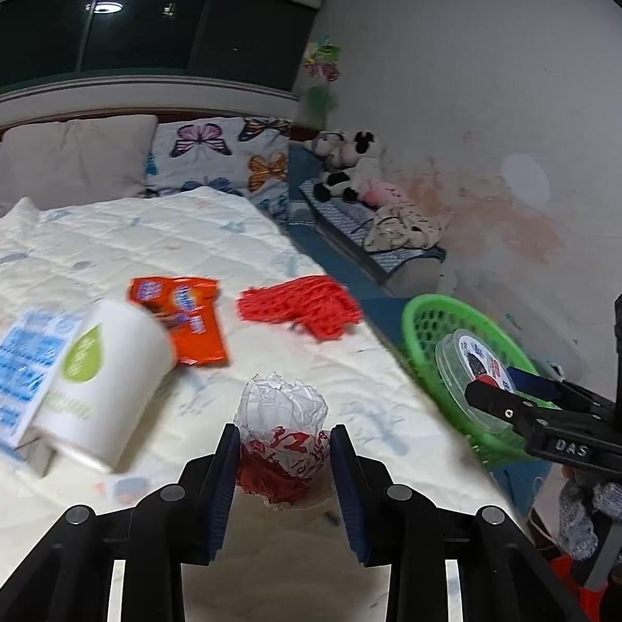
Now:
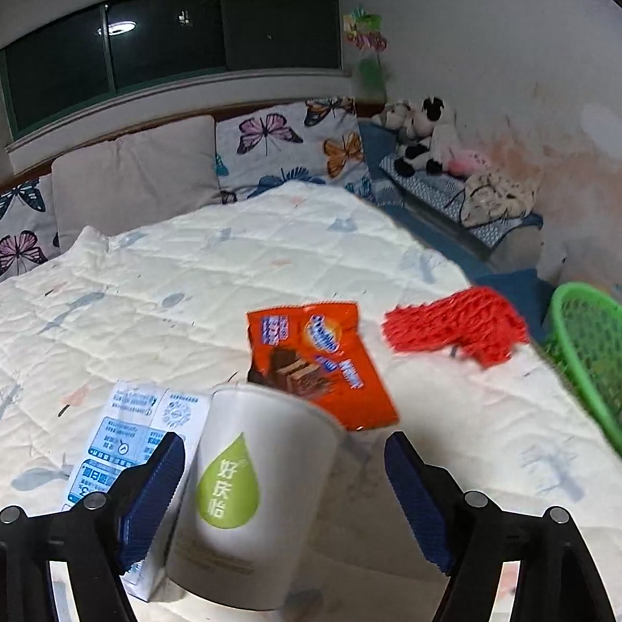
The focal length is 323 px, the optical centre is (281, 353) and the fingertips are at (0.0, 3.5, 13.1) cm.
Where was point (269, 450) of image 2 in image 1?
[116, 338]
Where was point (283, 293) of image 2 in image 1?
[166, 271]
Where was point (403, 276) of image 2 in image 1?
[269, 269]
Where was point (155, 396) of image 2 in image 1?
[52, 315]
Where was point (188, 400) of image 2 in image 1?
[74, 319]
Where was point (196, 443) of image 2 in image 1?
[72, 339]
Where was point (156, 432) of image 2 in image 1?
[48, 336]
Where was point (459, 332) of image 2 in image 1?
[293, 306]
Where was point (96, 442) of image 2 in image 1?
[3, 344]
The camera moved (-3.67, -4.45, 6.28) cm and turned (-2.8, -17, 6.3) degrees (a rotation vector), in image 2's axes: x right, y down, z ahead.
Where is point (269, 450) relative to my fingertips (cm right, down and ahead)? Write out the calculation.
Same point in image 1: (116, 338)
Lens distortion: significant, but it mostly cancels in the depth
With the camera's turn undone = (116, 338) rotated by (2.8, 17, -6.3) degrees = (222, 336)
Shift in y = 336 − 450 = -114 px
Pixels from centre = 336 − 353 = -17 px
Depth = (focal length × move down − pixels from centre × move ahead) ÷ shift = (323 × (-4.45) − (-17) × 6.28) ÷ (-114) = (-1437.35 − (-106.76)) ÷ (-114) = -1330.59 ÷ (-114) = 11.7 cm
Right of the camera ≈ -0.5 cm
Down from the camera ≈ 3.7 cm
Offset = (right, down, depth) − fingertips = (-0.5, 3.7, 11.7) − (0.0, 3.5, 13.1) = (-0.5, 0.2, -1.4) cm
Between the fingers? yes
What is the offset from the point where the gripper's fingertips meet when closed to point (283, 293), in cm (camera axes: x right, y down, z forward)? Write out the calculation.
Same point in image 1: (166, 271)
Lens distortion: too large to triangulate
Depth by eye ≈ 28.3 cm
Right of the camera = (x − centre x) × depth ÷ focal length = (283 − 281) × 28.3 ÷ 323 = 0.2 cm
Down from the camera = (y − centre y) × depth ÷ focal length = (293 − 353) × 28.3 ÷ 323 = -5.3 cm
Offset = (right, down, depth) − fingertips = (0.2, -5.3, 28.3) − (0.0, 3.5, 13.1) = (0.2, -8.8, 15.2) cm
Between the fingers? no
